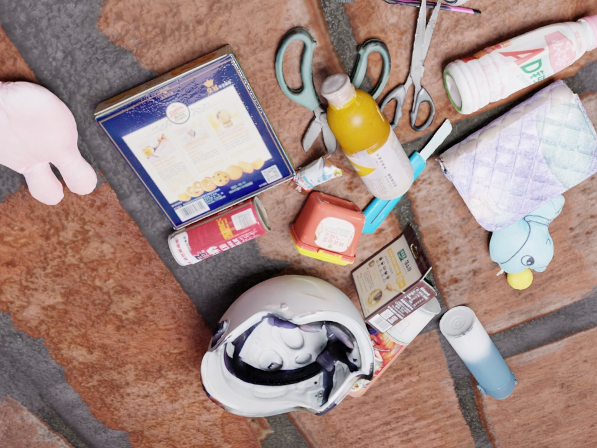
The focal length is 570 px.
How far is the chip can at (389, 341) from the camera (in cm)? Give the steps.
Edges: (437, 299), (348, 394)
Actual span across the view ≈ 21.5 cm
Apparent span = √((437 - 348)² + (394 - 299)²) = 130 px
Depth = focal length · actual span / apparent span = 570 · 21.5 / 130 = 94.3 cm
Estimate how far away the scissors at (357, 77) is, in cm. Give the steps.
Edges: (304, 28), (305, 151)
Actual span across the view ≈ 15.5 cm
Apparent span = √((305 - 304)² + (151 - 28)²) = 123 px
Depth = focal length · actual span / apparent span = 570 · 15.5 / 123 = 71.8 cm
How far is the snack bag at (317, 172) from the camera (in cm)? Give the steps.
Edges: (290, 185), (347, 160)
Actual span across the view ≈ 8.2 cm
Apparent span = √((347 - 290)² + (185 - 160)²) = 62 px
Depth = focal length · actual span / apparent span = 570 · 8.2 / 62 = 75.4 cm
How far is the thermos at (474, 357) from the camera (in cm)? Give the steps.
Edges: (449, 309), (507, 396)
Actual span across the view ≈ 18.5 cm
Apparent span = √((507 - 449)² + (396 - 309)²) = 105 px
Depth = focal length · actual span / apparent span = 570 · 18.5 / 105 = 100.4 cm
